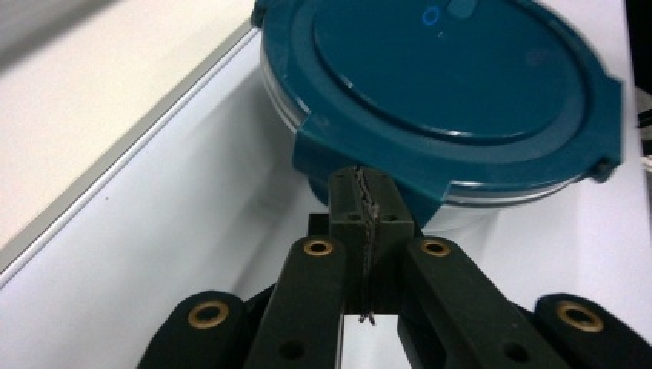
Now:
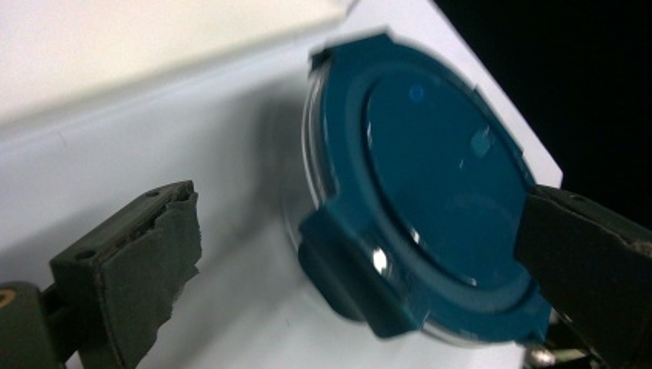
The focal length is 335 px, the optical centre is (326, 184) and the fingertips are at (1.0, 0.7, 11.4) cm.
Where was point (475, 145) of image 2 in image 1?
[454, 9]
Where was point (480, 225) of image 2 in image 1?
[501, 81]
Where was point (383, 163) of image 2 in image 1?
[351, 72]
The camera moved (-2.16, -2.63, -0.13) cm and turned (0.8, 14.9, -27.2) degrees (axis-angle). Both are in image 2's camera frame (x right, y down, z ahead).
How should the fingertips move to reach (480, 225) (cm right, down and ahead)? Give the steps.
Match in image 1: (501, 81)
Lens distortion: small
Corrected for the turn = (501, 81) rotated by (-0.8, -14.9, 27.2) degrees = (427, 159)
Disparity in y = 159 - 225 = -66 px
Pixels from centre = 159 - 184 = -25 px
Depth = (focal length * move down - pixels from centre * move ahead) / disparity = (335 * (-2.63) - (-25) * (-0.13)) / (-66) = (-881.05 - 3.25) / (-66) = -884.3 / (-66) = 13.4 cm
Right of the camera = (x - centre x) * depth / focal length = (480 - 326) * 13.4 / 335 = 6.2 cm
Down from the camera = (y - centre y) * depth / focal length = (225 - 184) * 13.4 / 335 = 1.6 cm
From the fingertips = (right, down, depth) - fingertips = (6.2, 1.6, 13.4) - (1.0, 0.7, 11.4) = (5.2, 0.9, 2.0) cm
Is that point where the fingertips would close? no
